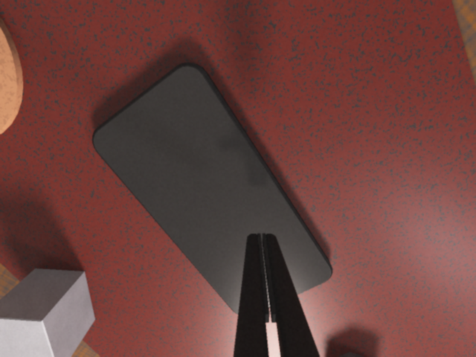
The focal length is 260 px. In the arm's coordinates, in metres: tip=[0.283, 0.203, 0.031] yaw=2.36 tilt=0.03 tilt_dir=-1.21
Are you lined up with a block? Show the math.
Block: pixel (45, 314)
Where the gripper would land: (259, 205)
Error right in the image ≈ -0.123 m
Error up in the image ≈ -0.058 m
Image right, in the arm's axes = (cos(yaw), sin(yaw)) = (cos(2.36), sin(2.36)) = (-0.710, 0.704)
Image up, in the arm's axes = (-sin(yaw), cos(yaw)) = (-0.704, -0.710)
Move = error right × image right + error up × image up = -0.123 × (-0.710, 0.704) + (-0.058) × (-0.704, -0.710) = (0.128, -0.045) m
Target = tip + move = (0.283, 0.203) + (0.128, -0.045) = (0.411, 0.158) m
Length of the move = √(0.128² + (-0.045)²) = 0.136 m
Lined up (within 0.02 m)? 0.136 ≥ 0.02, so no
